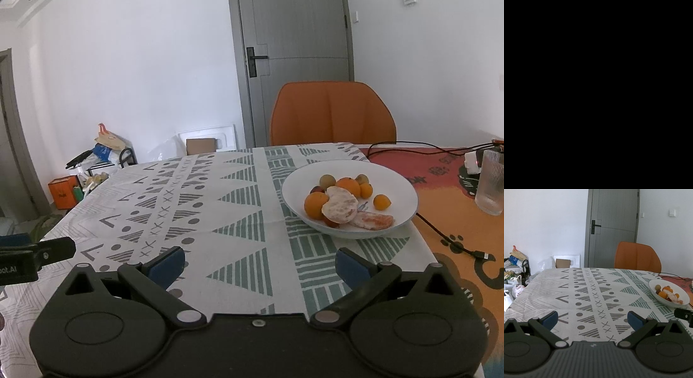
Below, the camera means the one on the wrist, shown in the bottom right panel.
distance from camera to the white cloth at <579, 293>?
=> 38.0 centimetres
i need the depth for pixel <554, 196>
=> 122.3 centimetres
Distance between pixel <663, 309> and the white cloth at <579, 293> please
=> 31.1 centimetres
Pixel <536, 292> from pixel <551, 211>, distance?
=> 162.1 centimetres
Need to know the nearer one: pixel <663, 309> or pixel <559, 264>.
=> pixel <663, 309>
